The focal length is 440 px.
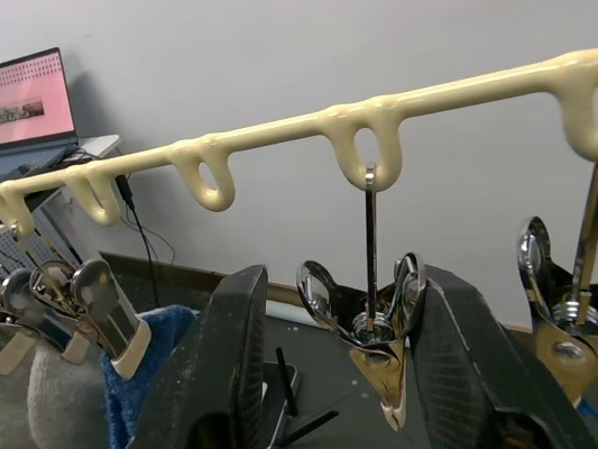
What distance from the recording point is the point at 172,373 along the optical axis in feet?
0.21

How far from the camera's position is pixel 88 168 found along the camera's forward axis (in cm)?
13.0

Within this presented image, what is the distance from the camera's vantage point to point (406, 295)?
9.4cm

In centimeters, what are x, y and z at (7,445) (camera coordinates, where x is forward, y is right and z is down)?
(18.0, -12.3, 9.3)

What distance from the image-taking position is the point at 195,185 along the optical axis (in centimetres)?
12.3

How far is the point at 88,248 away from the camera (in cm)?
100.1

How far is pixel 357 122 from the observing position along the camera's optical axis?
10.0 cm

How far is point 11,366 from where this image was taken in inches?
7.09

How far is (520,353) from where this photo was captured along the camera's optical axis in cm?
6.8

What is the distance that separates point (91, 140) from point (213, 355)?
42.59 inches

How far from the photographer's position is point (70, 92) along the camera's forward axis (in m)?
1.10

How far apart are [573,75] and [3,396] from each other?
22.5 centimetres

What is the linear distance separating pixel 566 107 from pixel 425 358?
2.24 inches

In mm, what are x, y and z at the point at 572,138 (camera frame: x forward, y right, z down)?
(89, 56, -17)

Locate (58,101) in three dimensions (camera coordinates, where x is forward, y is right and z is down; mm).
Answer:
(1018, -565, -289)
